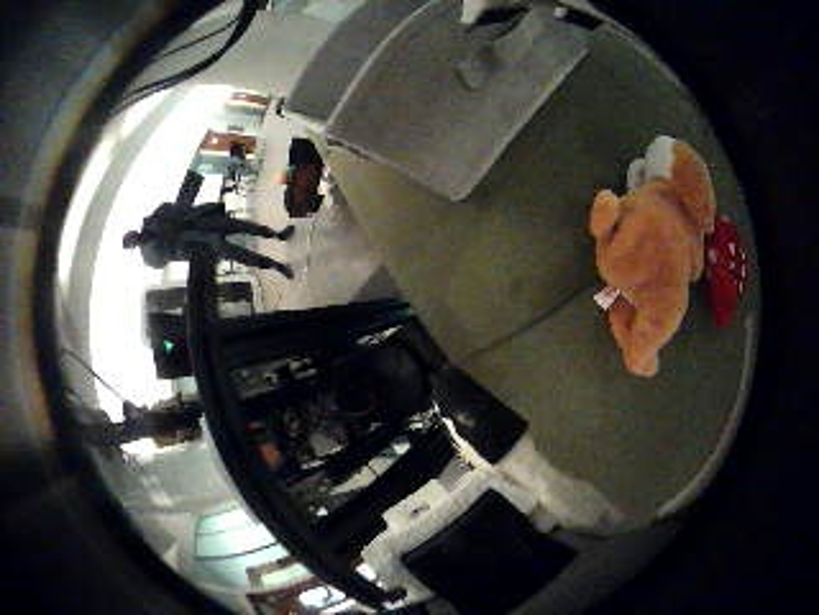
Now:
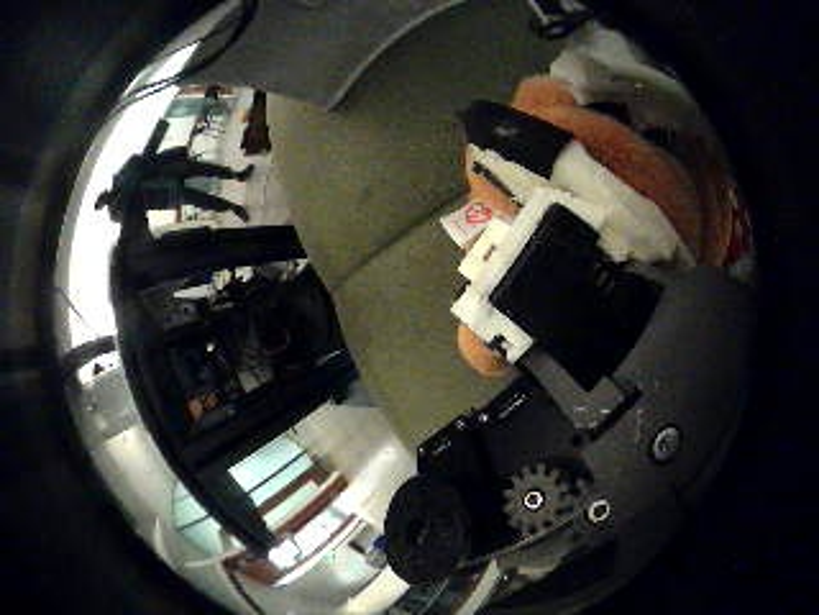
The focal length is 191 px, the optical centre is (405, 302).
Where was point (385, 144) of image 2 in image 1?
[525, 245]
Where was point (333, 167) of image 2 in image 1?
[468, 258]
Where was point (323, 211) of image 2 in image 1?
[458, 295]
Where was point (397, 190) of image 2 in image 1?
[541, 285]
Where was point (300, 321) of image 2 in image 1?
[383, 383]
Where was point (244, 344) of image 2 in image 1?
[320, 407]
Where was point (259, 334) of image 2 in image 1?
[337, 397]
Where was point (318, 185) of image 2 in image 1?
[449, 271]
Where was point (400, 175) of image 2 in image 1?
[542, 273]
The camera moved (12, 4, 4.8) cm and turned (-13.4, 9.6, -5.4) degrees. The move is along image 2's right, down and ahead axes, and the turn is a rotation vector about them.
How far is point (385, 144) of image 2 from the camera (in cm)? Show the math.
Match in image 1: (525, 245)
Lens distortion: too large to triangulate
Estimated depth ≈ 13.0 cm
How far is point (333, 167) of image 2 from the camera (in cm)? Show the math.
Match in image 1: (468, 258)
Lens distortion: too large to triangulate
Estimated depth ≈ 16.5 cm
